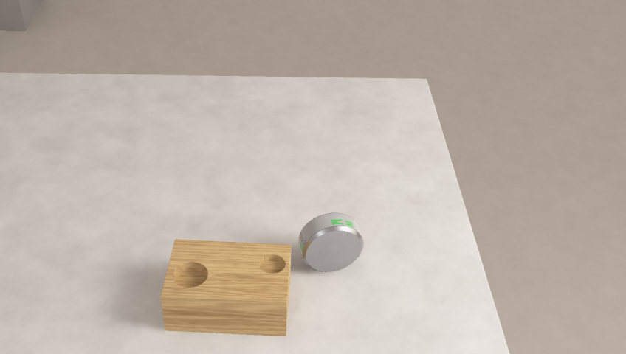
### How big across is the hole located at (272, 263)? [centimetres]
3

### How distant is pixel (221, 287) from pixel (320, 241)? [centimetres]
15

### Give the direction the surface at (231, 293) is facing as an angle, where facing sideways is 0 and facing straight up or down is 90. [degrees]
90

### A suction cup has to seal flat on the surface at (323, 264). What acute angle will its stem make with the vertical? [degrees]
90

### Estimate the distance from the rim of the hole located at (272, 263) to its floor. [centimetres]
1

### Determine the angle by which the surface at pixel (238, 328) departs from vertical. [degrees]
0

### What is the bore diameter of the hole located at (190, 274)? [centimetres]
4

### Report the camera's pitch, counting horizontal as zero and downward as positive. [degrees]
39

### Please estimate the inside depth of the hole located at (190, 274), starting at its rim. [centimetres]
2

